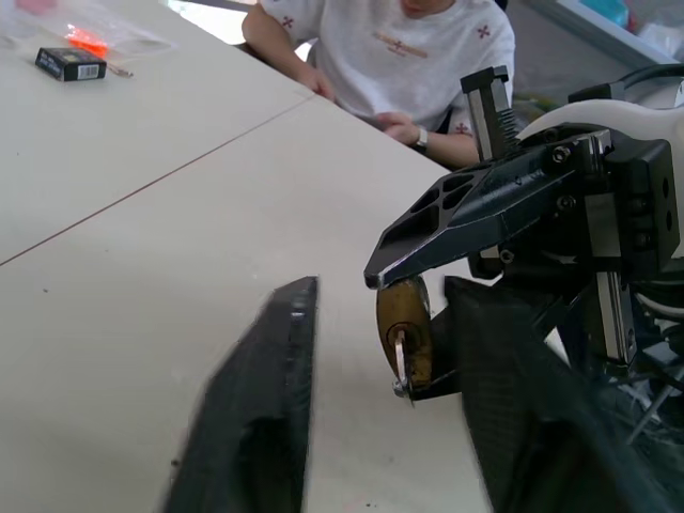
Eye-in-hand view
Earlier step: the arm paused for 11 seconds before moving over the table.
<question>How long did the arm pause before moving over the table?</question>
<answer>11 seconds</answer>
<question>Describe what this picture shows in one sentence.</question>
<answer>A robot gripper's dark fingers reach over a white table while a second black gripper holds a brass-coloured padlock, with a person in a white T-shirt sitting at the far edge.</answer>
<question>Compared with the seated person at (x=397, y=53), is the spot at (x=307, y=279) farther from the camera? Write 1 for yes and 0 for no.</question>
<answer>0</answer>
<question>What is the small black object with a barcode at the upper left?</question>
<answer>A small box</answer>
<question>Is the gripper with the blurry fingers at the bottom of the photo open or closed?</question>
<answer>Open</answer>
